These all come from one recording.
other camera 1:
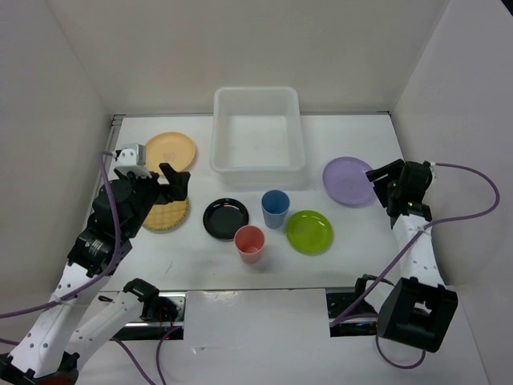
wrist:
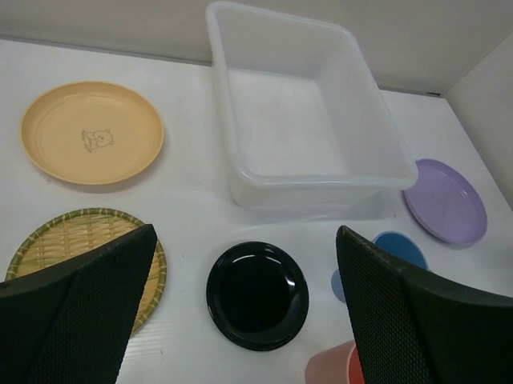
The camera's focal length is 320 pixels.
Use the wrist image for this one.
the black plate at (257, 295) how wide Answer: Approx. 15 centimetres
